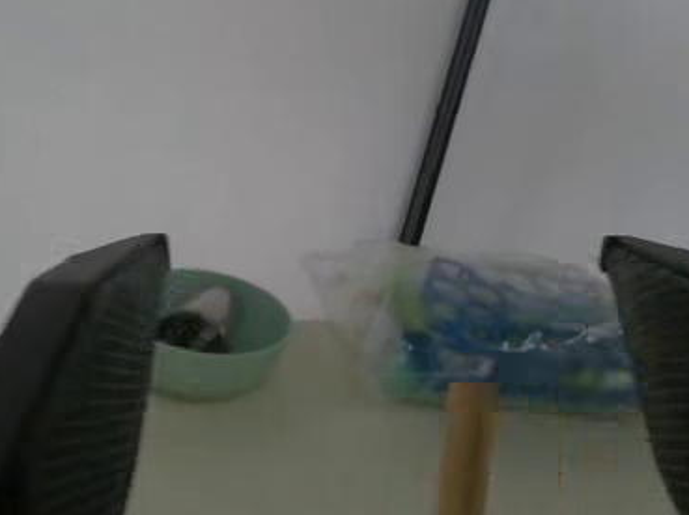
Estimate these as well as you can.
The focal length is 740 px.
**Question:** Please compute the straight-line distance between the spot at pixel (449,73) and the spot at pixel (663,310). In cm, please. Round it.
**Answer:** Straight line: 68 cm.

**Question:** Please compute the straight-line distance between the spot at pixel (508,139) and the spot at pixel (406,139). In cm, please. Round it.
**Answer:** Straight line: 12 cm.

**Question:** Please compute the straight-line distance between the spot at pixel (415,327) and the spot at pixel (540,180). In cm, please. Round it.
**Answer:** Straight line: 28 cm.

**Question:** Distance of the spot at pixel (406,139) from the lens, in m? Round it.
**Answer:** Its depth is about 0.74 m.

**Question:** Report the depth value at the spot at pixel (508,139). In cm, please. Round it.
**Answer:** The spot at pixel (508,139) sits about 78 cm away.

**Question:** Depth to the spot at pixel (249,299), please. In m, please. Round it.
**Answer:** Approximately 0.65 m.

